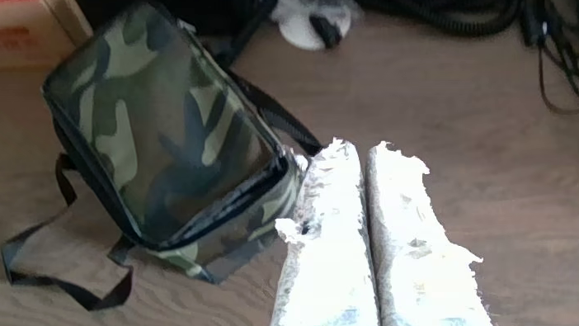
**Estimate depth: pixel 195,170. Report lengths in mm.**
614mm, roughly.

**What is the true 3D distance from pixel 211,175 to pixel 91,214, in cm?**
~26.8cm

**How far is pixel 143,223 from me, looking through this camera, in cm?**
It's about 59.6cm away.

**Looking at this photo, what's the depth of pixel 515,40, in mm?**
Approximately 838mm.

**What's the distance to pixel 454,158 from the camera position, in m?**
The depth is 0.757m.

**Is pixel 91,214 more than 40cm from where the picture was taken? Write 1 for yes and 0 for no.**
1

